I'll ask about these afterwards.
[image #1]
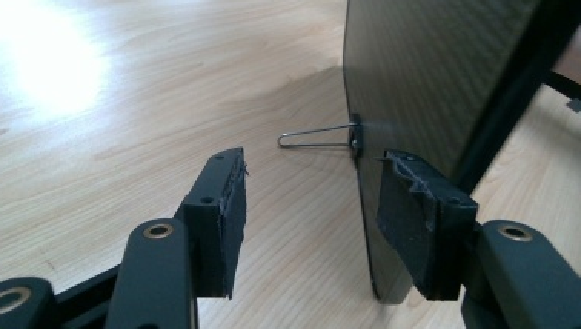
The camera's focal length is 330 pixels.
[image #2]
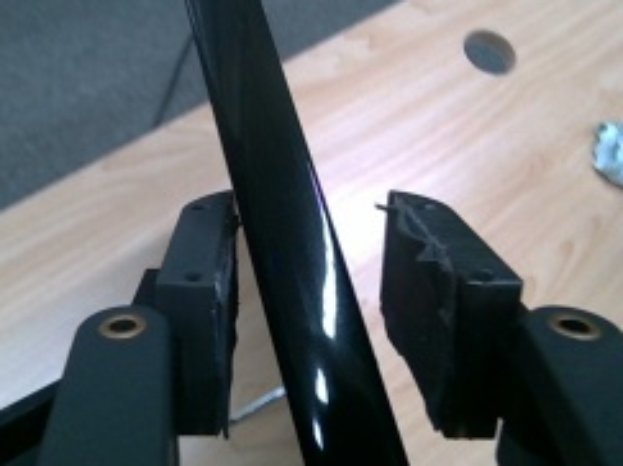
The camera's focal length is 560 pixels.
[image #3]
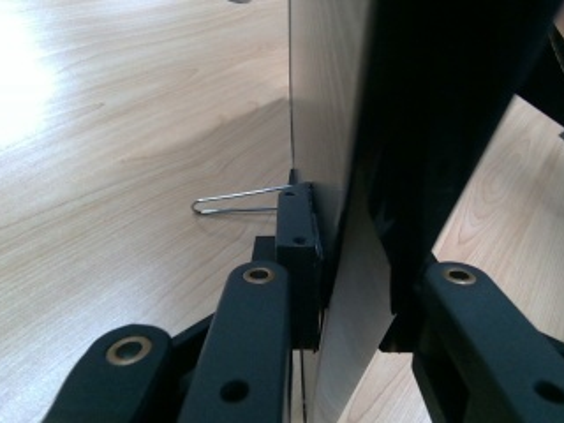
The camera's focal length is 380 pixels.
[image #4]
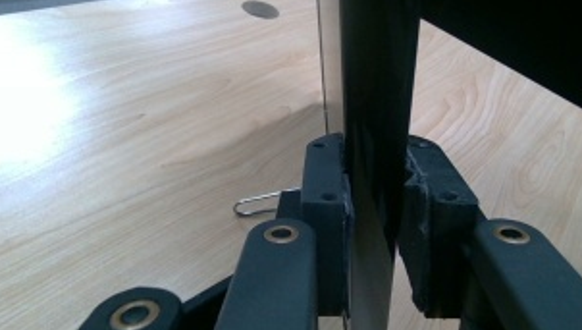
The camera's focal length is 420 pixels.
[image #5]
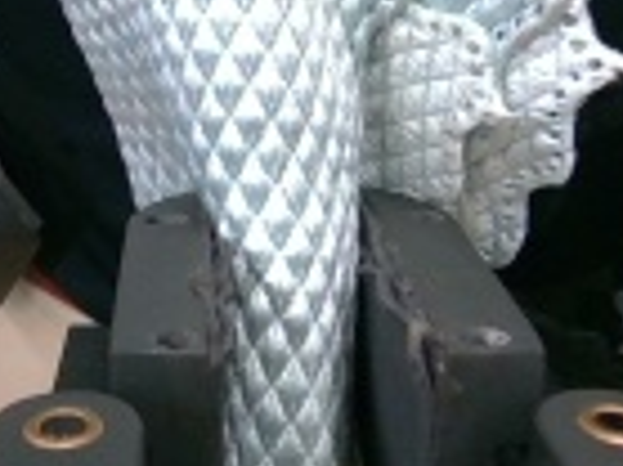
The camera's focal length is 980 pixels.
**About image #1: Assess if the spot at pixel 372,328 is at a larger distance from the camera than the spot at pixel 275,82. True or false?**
False.

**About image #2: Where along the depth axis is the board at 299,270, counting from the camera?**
Maybe 9.0 cm.

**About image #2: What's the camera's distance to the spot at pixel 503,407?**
Roughly 8.2 cm from the viewpoint.

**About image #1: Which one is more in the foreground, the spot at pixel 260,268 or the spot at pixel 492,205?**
The spot at pixel 260,268 is nearer the lens.

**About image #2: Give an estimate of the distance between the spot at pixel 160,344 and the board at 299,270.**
Looks like 2.9 cm.

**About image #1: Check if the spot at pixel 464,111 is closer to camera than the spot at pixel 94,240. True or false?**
True.

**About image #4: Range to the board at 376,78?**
That's 7.4 cm.

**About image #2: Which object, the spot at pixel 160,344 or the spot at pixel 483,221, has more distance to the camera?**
It's the spot at pixel 483,221.

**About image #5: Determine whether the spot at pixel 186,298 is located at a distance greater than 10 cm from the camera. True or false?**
False.

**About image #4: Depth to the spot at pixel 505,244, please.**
The spot at pixel 505,244 sits about 6.8 cm away.

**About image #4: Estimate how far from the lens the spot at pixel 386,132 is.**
It's roughly 7.9 cm from the lens.

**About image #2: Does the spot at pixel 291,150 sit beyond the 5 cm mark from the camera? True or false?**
True.

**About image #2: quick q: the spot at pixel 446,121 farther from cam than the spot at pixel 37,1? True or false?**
False.

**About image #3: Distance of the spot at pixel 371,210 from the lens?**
The spot at pixel 371,210 sits about 6.0 cm away.

